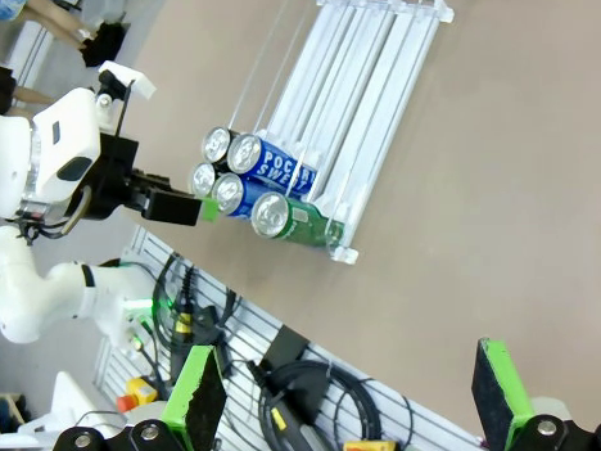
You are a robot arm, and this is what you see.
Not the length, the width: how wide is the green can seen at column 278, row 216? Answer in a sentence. I'd put it at 1.7in.
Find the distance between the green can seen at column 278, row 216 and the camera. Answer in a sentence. Its depth is about 20.2in.
